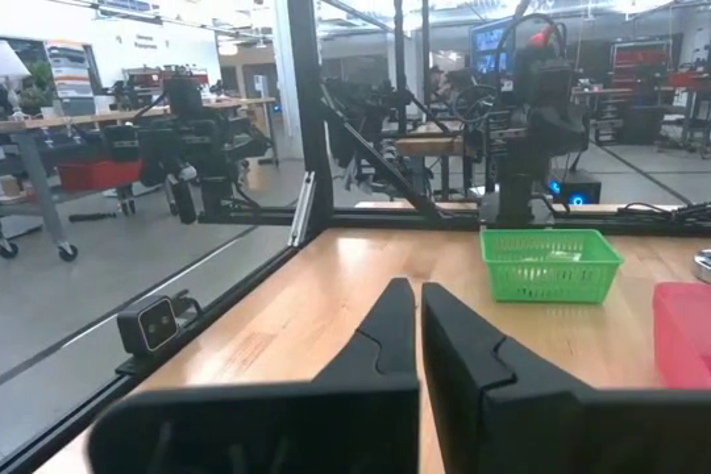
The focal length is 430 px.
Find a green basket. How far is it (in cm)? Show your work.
Position in the image: (551, 265)
Edge pixels: (485, 264), (617, 267)
Apparent size = √((617 - 485)² + (267 - 264)²) = 132 px
Actual size ≈ 14.1 cm
Depth = focal length · actual size / apparent size = 430 · 14.1 / 132 = 45.9 cm
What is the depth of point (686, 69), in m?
4.070
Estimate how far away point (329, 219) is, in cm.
82.3
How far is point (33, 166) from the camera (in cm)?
274.2
